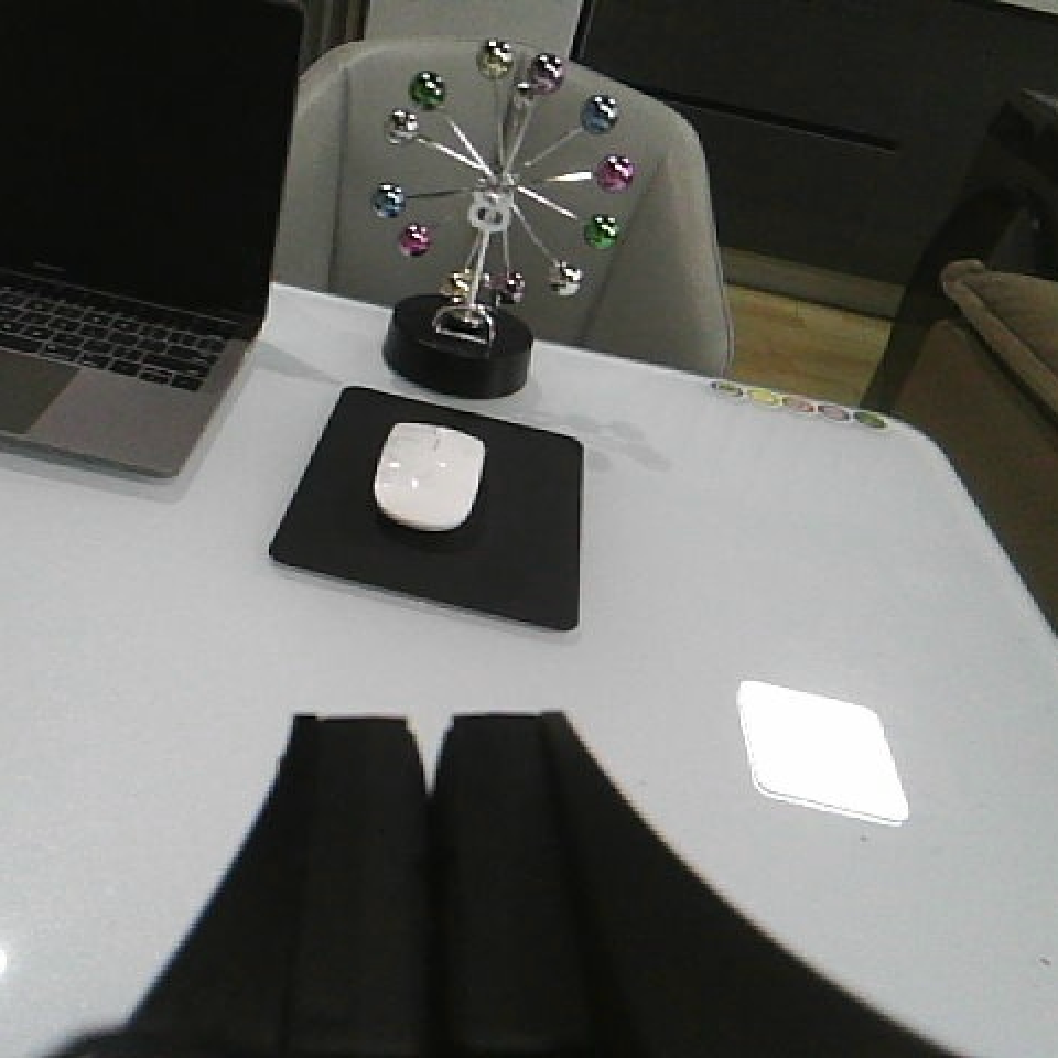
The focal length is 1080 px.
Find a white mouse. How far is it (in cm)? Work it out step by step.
Position in the image: (430, 463)
Edges: (377, 464), (477, 489)
Apparent span = √((477 - 377)² + (489 - 464)²) = 103 px
Actual span ≈ 5.8 cm
Depth = focal length · actual span / apparent span = 1080 · 5.8 / 103 = 60.8 cm
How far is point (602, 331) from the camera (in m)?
0.960
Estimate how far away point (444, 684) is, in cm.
50.4
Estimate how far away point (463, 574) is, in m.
0.575
